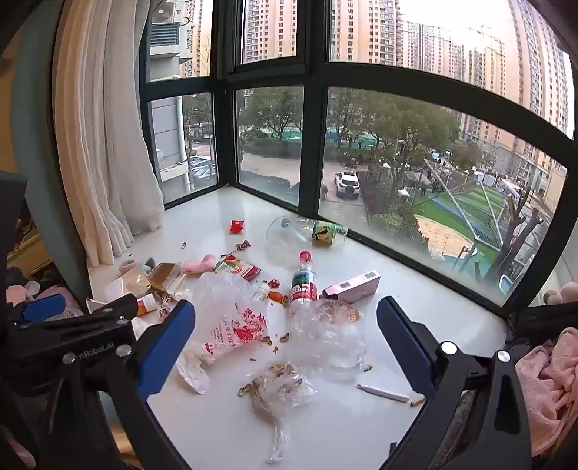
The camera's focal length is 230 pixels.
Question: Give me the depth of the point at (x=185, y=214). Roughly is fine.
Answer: The point at (x=185, y=214) has a depth from the camera of 0.88 metres.

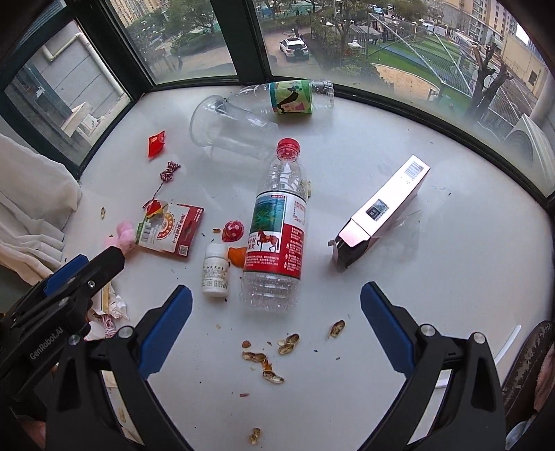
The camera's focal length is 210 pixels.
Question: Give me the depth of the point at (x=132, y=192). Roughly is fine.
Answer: The point at (x=132, y=192) has a depth from the camera of 0.36 metres.

